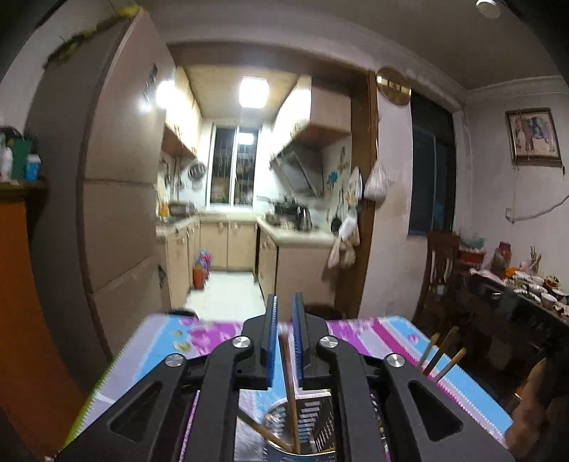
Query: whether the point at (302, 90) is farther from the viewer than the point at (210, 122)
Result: no
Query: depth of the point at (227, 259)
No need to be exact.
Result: Roughly 10 ft.
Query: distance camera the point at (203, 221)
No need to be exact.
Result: It's roughly 9 ft from the lens.
